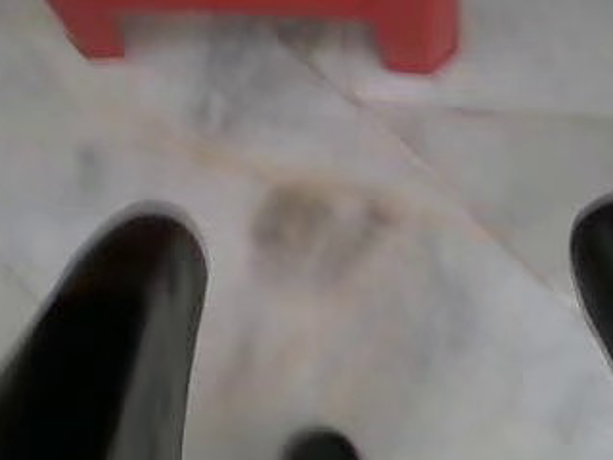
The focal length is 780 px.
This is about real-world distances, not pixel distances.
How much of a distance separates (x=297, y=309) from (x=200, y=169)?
0.148m

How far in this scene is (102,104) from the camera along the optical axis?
26.96 inches

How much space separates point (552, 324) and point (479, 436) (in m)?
0.108

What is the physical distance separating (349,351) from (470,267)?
0.122m

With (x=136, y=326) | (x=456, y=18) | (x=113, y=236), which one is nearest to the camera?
(x=136, y=326)

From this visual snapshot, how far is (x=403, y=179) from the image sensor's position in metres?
0.657

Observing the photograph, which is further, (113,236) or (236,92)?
(236,92)

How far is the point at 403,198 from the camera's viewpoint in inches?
25.85

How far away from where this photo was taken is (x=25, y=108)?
69.2 cm

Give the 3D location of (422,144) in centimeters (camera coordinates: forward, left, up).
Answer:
(65.8, -9.8, 7.3)

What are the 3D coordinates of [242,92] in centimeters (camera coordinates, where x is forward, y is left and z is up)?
(67.5, 5.6, 12.1)

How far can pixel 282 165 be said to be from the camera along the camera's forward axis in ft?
2.192

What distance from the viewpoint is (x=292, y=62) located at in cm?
67.3

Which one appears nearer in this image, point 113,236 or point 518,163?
point 113,236

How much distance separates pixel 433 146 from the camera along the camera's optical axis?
2.155 ft

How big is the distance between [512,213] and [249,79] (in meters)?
0.251

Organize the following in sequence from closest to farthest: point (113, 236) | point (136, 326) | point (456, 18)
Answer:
point (136, 326), point (113, 236), point (456, 18)

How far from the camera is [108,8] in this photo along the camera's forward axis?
584 millimetres

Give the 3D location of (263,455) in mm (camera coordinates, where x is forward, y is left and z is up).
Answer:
(648, 36, -187)

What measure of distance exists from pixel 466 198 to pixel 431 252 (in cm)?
5.3

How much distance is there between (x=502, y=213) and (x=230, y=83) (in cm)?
25.8

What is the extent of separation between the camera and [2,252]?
682mm

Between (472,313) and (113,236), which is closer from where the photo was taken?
(113,236)
